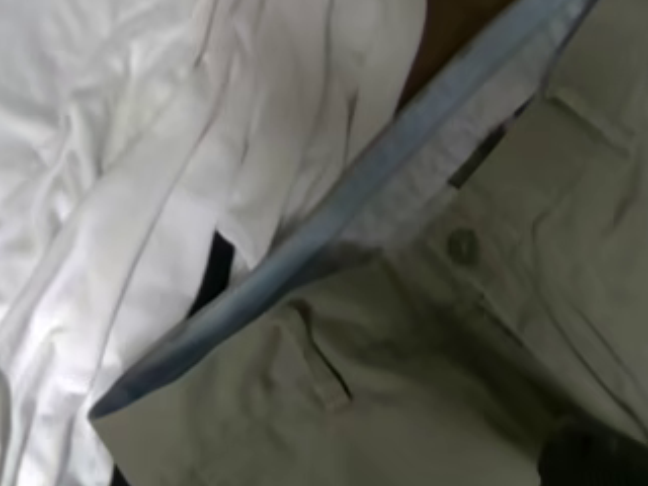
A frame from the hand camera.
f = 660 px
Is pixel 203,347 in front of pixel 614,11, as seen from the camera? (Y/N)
Y
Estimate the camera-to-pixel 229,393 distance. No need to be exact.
300 mm
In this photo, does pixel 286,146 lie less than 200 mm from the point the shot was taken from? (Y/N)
N
